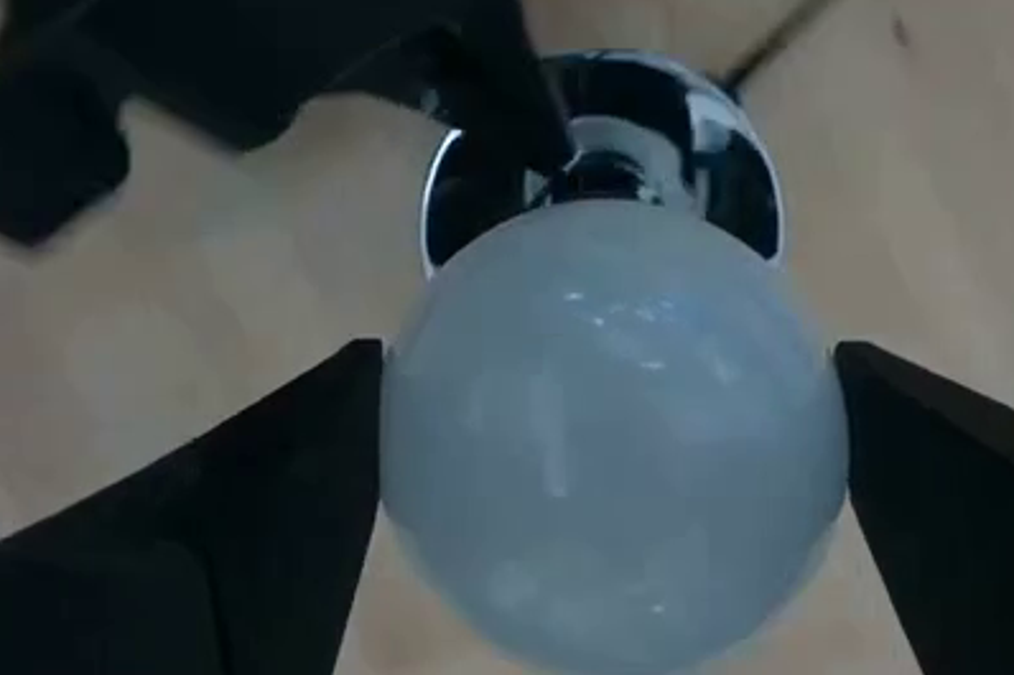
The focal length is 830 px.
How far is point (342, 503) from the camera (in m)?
0.086
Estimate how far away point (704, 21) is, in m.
0.222
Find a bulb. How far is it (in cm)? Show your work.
Location: (615, 413)
Edge pixels: (383, 439), (844, 439)
Span in pixels = 844 - 383 = 461 px
Real span ≈ 5.4 cm
Depth = focal length × real span / span in pixels = 830 × 5.4 / 461 = 9.7 cm
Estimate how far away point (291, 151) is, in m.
0.239
